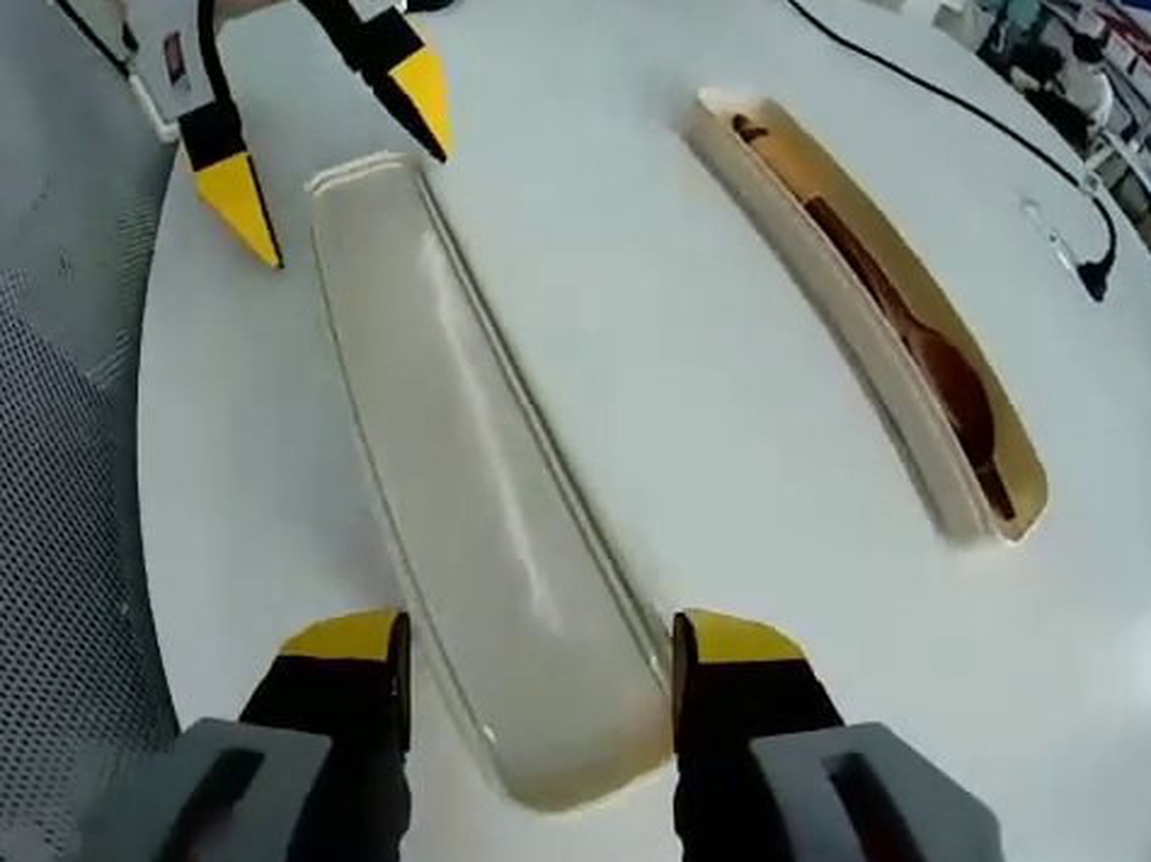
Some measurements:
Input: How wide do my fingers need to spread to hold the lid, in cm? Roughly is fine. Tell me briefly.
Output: Approximately 5 cm.
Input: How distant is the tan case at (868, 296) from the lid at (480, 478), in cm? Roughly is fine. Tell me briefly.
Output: ~15 cm
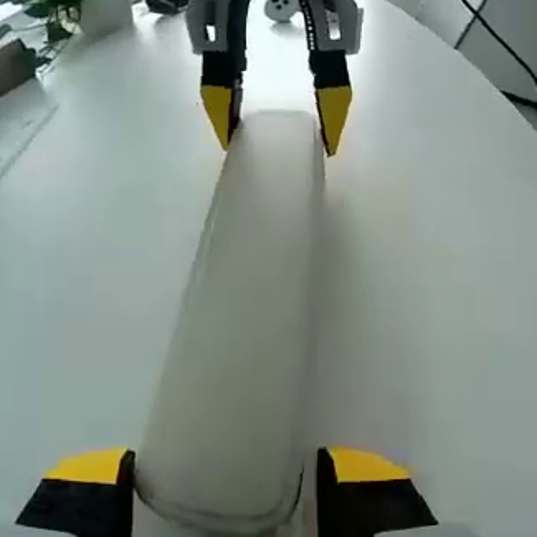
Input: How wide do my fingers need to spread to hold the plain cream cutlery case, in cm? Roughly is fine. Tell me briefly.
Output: Approximately 5 cm.
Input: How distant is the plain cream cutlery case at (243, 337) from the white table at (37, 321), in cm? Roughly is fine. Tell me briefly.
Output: ~14 cm
